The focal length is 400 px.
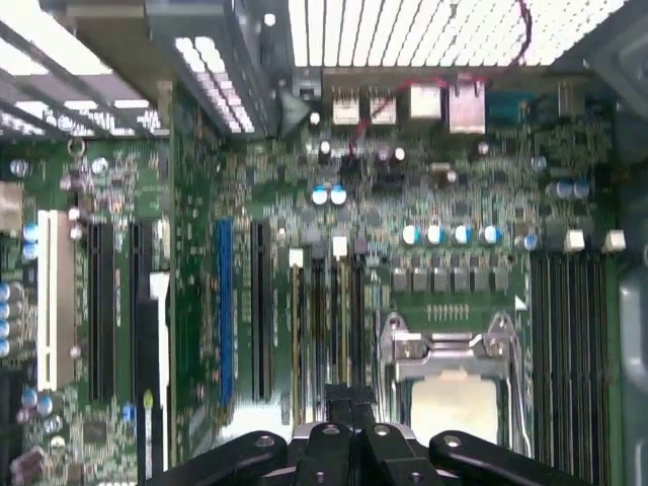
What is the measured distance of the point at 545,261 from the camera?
8.04 inches

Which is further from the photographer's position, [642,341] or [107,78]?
[642,341]

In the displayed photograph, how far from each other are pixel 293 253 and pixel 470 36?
4.51 inches

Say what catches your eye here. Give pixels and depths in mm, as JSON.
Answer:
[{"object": "silver square processor socket", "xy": [451, 404], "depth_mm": 199}]

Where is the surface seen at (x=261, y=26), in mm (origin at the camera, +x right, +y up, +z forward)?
(-21, 78, 139)

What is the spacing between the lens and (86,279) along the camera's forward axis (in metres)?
0.20

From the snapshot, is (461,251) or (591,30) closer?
(591,30)

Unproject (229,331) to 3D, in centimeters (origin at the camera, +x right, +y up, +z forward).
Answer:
(-4.7, -4.2, 20.3)

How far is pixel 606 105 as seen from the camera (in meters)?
0.21

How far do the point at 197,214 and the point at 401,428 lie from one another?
0.355ft

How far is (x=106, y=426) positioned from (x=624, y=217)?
28.9 centimetres

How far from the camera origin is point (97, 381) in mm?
199

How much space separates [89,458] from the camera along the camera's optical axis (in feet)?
0.67

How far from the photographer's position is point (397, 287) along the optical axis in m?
0.20

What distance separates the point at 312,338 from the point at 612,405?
0.16 meters

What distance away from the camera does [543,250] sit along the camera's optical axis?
0.20 meters

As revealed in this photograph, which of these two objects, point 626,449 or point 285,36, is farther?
point 626,449

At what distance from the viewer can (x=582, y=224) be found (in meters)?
0.21
